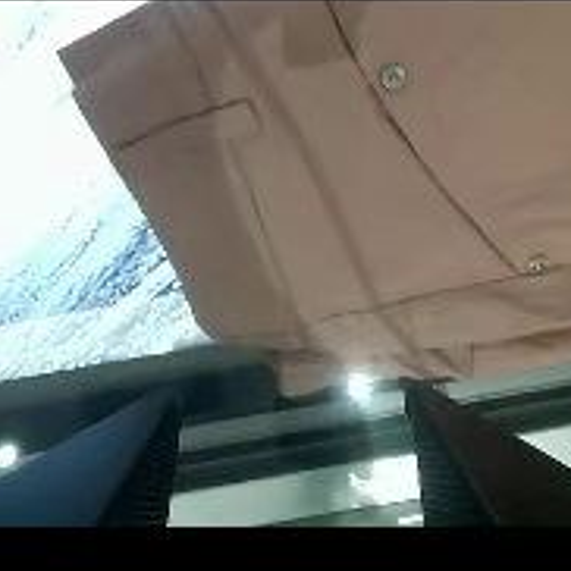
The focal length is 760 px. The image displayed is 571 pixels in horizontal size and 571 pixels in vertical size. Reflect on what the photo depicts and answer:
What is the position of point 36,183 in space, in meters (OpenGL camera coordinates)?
(-0.090, 0.037, -0.269)

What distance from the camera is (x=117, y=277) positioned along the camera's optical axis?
28.0cm

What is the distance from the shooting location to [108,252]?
0.909 feet

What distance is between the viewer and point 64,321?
287 mm

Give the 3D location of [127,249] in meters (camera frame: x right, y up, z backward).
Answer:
(-0.058, 0.013, -0.276)

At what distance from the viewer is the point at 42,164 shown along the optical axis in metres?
0.27

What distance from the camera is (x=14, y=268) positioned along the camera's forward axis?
0.28 m

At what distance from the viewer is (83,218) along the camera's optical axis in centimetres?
27.3

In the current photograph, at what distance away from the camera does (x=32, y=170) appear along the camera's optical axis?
26.7 centimetres

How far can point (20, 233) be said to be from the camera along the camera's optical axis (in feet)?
0.90

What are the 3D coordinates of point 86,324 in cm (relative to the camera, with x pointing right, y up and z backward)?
(-7.6, -1.5, -28.7)

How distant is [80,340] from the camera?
0.29 meters
